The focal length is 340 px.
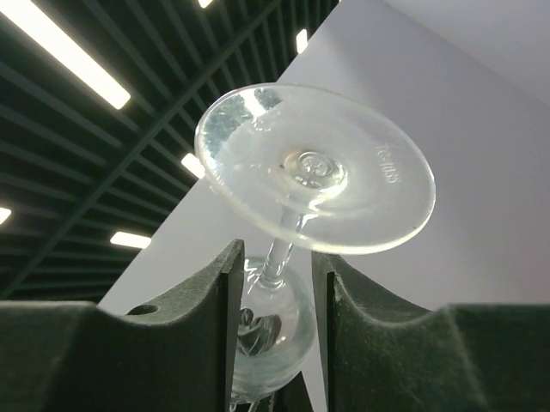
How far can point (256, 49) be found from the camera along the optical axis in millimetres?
2633

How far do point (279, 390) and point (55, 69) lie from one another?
1.815 metres

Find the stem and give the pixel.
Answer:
(277, 253)

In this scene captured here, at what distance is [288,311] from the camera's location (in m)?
0.167

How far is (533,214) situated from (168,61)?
6.613ft

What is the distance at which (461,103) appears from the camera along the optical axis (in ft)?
2.171

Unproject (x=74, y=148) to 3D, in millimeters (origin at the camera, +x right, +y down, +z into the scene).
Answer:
(-1179, -353, 1908)

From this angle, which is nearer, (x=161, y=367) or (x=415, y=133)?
(x=161, y=367)

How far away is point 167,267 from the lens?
29.07 inches

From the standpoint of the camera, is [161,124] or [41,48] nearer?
[41,48]

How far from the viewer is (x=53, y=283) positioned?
258.6 centimetres

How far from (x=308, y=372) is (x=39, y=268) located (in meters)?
2.464

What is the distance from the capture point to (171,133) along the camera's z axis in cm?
254.6

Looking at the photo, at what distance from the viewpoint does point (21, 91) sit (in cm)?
150.3

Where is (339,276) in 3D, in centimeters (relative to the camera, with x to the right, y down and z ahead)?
(1.7, 1.9, 9.9)

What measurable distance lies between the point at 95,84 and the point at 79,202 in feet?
2.991

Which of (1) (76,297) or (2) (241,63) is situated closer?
(2) (241,63)

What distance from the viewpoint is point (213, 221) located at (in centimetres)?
72.9
